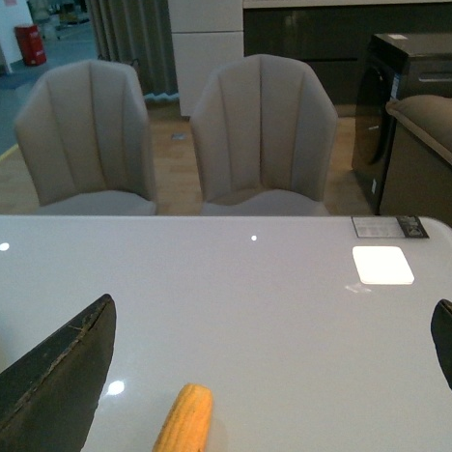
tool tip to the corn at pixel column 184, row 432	12.9 inches
